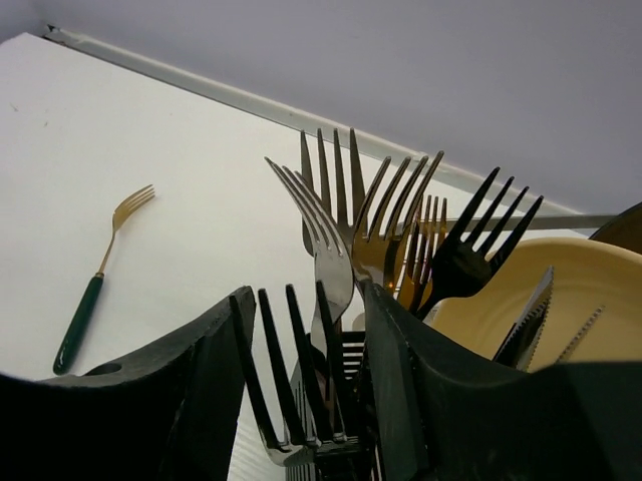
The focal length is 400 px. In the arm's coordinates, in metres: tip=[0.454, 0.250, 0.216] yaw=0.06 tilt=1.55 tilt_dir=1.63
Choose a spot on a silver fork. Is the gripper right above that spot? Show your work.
Silver fork: pixel (333, 266)
Spot straight below the gripper: (300, 427)
Gap right in the image ≈ 0.010 m
Gap up in the image ≈ 0.012 m
Image right, in the arm's axes = (cos(yaw), sin(yaw)) = (cos(0.06), sin(0.06)) = (0.998, 0.060)
Image up, in the arm's axes = (-sin(yaw), cos(yaw)) = (-0.060, 0.998)
Move = gap right × image right + gap up × image up = 0.010 × (0.998, 0.060) + 0.012 × (-0.060, 0.998) = (0.009, 0.013) m
New position = tip + move = (0.454, 0.250) + (0.009, 0.013) = (0.463, 0.263) m
Length of the move = √(0.009² + 0.013²) = 0.016 m
Lined up (within 0.02 m)? 0.016 < 0.02, so yes
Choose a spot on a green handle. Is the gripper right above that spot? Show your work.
Green handle: pixel (72, 341)
Spot straight below the gripper: (300, 427)
Gap right in the image ≈ -0.184 m
Gap up in the image ≈ 0.058 m
Image right, in the arm's axes = (cos(yaw), sin(yaw)) = (cos(0.06), sin(0.06)) = (0.998, 0.060)
Image up, in the arm's axes = (-sin(yaw), cos(yaw)) = (-0.060, 0.998)
Move = gap right × image right + gap up × image up = -0.184 × (0.998, 0.060) + 0.058 × (-0.060, 0.998) = (-0.187, 0.047) m
New position = tip + move = (0.454, 0.250) + (-0.187, 0.047) = (0.267, 0.297) m
Length of the move = √((-0.187)² + 0.047²) = 0.193 m
Lined up (within 0.02 m)? 0.193 ≥ 0.02, so no
